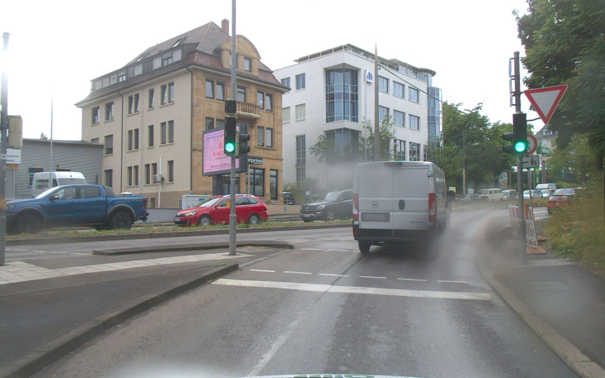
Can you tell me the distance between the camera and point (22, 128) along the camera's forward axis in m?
9.98

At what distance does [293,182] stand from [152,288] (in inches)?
2051

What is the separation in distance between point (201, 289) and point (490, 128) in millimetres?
74762

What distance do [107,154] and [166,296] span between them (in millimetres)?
47929

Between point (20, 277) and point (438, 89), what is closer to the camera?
point (20, 277)

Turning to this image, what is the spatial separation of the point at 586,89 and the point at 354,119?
132 ft

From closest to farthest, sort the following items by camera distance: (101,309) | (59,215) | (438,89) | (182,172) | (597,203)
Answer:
1. (101,309)
2. (597,203)
3. (59,215)
4. (182,172)
5. (438,89)

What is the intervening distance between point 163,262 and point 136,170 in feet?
130

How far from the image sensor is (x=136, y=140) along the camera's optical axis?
1870 inches

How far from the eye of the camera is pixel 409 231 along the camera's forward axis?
1157 cm

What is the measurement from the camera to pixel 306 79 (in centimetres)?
5860

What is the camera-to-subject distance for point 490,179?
70.1 metres

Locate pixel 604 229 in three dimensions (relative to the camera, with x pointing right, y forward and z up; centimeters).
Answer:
(639, 1094, -90)

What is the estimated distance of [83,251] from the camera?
488 inches

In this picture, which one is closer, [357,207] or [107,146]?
[357,207]

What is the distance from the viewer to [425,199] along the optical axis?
37.7ft

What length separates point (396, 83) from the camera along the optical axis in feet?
206

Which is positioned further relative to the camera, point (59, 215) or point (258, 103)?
point (258, 103)

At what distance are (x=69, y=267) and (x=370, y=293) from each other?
18.5 feet

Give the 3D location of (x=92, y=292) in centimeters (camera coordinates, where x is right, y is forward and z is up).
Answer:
(-284, 671, -134)

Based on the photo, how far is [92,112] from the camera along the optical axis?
5358cm

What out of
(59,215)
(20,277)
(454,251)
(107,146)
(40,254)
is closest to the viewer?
(20,277)

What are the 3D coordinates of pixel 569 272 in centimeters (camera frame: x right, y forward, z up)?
(466, 902, -147)
